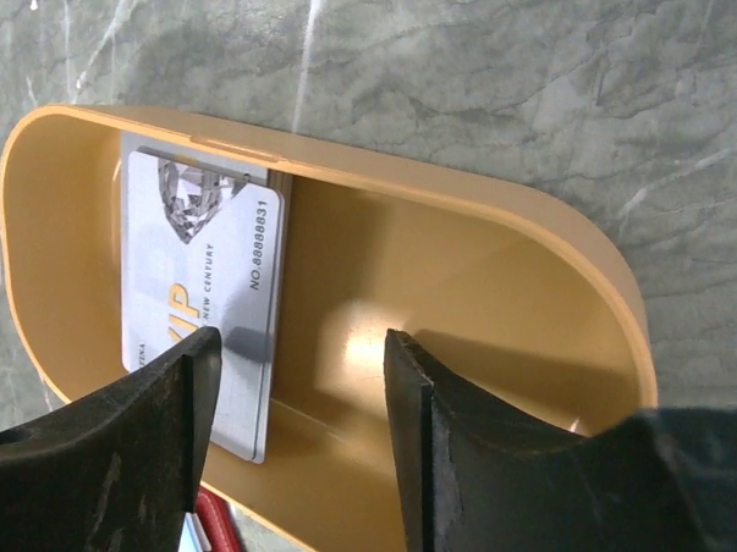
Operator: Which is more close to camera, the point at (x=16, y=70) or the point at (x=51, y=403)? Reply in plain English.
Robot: The point at (x=16, y=70), by the look of it.
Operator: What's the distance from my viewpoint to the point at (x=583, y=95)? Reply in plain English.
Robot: Roughly 4.9 inches.
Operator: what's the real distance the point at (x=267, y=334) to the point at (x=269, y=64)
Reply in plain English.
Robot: Around 3.1 inches, point to point.
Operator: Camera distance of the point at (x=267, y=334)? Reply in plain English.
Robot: Estimated at 5.6 inches.
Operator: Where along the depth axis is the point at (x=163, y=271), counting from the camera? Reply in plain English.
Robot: Approximately 6.1 inches.
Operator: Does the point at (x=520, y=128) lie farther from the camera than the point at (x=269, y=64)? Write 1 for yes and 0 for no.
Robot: 0
